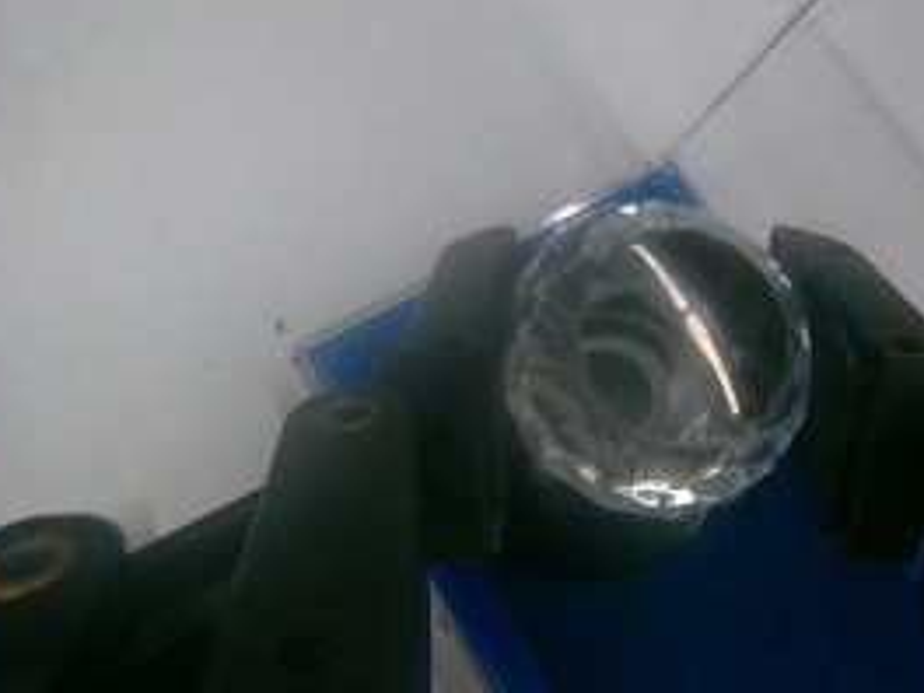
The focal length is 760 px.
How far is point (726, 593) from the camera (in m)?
0.134
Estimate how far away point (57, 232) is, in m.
0.148
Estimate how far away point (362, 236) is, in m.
0.161
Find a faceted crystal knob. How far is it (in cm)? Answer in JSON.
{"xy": [656, 365], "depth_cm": 8.9}
